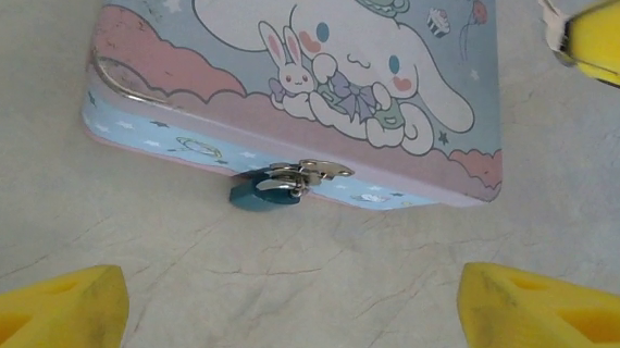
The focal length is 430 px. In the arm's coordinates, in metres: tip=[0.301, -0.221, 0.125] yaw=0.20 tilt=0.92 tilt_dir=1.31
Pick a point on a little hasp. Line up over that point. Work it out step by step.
Little hasp: at (306, 173)
Where the gripper would land: (164, 282)
Offset right in the picture ≈ 0.037 m
Offset up in the picture ≈ 0.040 m
Picture right, in the arm's axes = (cos(yaw), sin(yaw)) = (cos(0.20), sin(0.20)) = (0.980, 0.199)
Picture up, in the arm's axes = (-sin(yaw), cos(yaw)) = (-0.199, 0.980)
Move = offset right × picture right + offset up × picture up = 0.037 × (0.980, 0.199) + 0.040 × (-0.199, 0.980) = (0.028, 0.047) m
Goal = tip + move = (0.301, -0.221) + (0.028, 0.047) = (0.329, -0.174) m
Length of the move = √(0.028² + 0.047²) = 0.055 m
Already lined up (within 0.02 m)? 0.055 ≥ 0.02, so no
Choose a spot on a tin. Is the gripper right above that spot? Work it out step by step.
Tin: at (306, 26)
Where the gripper would land: (164, 282)
Offset right in the picture ≈ 0.023 m
Offset up in the picture ≈ 0.086 m
Picture right, in the arm's axes = (cos(yaw), sin(yaw)) = (cos(0.20), sin(0.20)) = (0.980, 0.199)
Picture up, in the arm's axes = (-sin(yaw), cos(yaw)) = (-0.199, 0.980)
Move = offset right × picture right + offset up × picture up = 0.023 × (0.980, 0.199) + 0.086 × (-0.199, 0.980) = (0.005, 0.089) m
Goal = tip + move = (0.301, -0.221) + (0.005, 0.089) = (0.306, -0.132) m
Length of the move = √(0.005² + 0.089²) = 0.089 m
Lined up (within 0.02 m)? 0.089 ≥ 0.02, so no
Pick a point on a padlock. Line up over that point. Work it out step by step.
Padlock: at (264, 190)
Where the gripper would land: (164, 282)
Offset right in the picture ≈ 0.030 m
Offset up in the picture ≈ 0.036 m
Picture right, in the arm's axes = (cos(yaw), sin(yaw)) = (cos(0.20), sin(0.20)) = (0.980, 0.199)
Picture up, in the arm's axes = (-sin(yaw), cos(yaw)) = (-0.199, 0.980)
Move = offset right × picture right + offset up × picture up = 0.030 × (0.980, 0.199) + 0.036 × (-0.199, 0.980) = (0.022, 0.041) m
Goal = tip + move = (0.301, -0.221) + (0.022, 0.041) = (0.323, -0.180) m
Length of the move = √(0.022² + 0.041²) = 0.047 m
Already lined up (within 0.02 m)? 0.047 ≥ 0.02, so no
